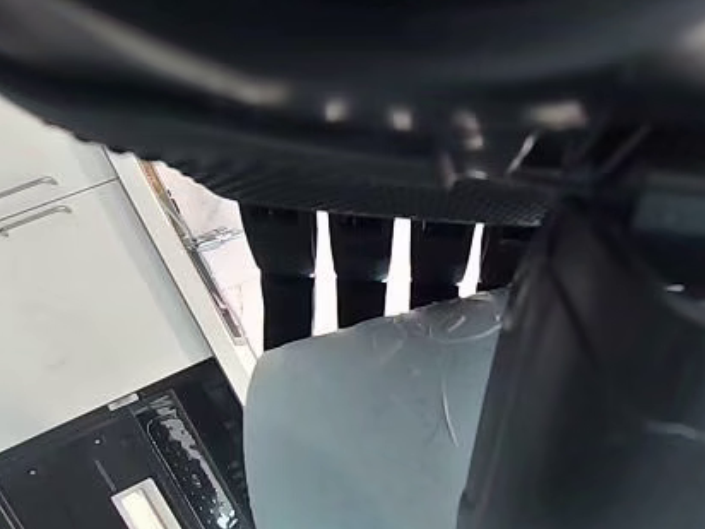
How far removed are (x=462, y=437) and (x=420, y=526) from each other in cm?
1.8

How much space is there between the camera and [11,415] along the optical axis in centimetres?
118.7

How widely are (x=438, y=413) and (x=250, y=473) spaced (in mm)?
40

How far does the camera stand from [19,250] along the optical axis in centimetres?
121.8

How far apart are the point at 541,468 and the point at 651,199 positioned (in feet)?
0.11

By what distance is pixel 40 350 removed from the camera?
1202 mm

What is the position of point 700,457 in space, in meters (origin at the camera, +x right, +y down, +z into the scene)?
(0.036, 0.020, 0.046)

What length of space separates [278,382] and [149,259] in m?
1.20

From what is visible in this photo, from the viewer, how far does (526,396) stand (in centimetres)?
5.7

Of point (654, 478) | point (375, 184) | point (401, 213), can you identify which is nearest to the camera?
point (654, 478)

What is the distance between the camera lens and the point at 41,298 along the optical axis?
1212 millimetres

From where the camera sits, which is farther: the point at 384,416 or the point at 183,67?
the point at 384,416

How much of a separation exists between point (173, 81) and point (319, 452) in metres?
0.07

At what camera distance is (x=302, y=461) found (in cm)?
9.7

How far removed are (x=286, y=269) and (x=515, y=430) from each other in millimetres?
85

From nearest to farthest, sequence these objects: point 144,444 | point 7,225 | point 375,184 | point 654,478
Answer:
1. point 654,478
2. point 375,184
3. point 144,444
4. point 7,225

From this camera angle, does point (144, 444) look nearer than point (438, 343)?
No

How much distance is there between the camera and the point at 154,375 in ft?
3.97

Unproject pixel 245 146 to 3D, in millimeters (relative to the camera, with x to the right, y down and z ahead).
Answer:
(-12, -13, 64)

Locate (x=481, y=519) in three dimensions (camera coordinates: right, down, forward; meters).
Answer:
(0.017, 0.035, 0.065)

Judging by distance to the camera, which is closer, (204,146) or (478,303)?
(204,146)

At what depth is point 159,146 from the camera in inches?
2.65

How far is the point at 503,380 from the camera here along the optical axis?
0.206 ft
